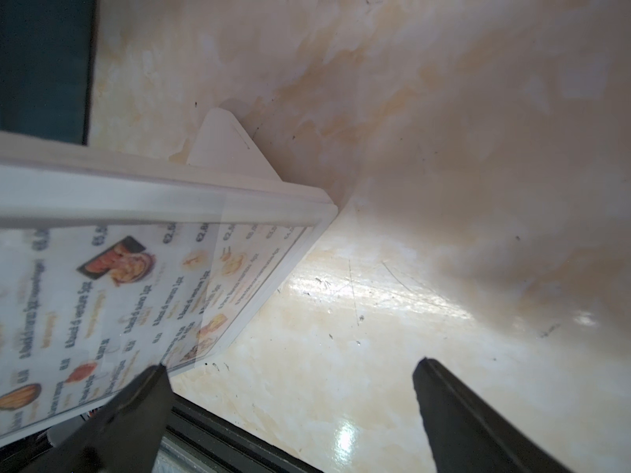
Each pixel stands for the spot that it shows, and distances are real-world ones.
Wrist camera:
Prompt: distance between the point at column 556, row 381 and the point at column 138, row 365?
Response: around 19.9 cm

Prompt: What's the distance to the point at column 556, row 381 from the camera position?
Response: around 12.7 cm

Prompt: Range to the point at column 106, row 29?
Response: around 20.5 cm

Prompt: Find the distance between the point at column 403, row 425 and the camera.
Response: around 16.4 cm

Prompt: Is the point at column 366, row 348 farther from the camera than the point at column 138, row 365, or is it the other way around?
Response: the point at column 366, row 348

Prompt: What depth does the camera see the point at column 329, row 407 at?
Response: around 18.6 cm

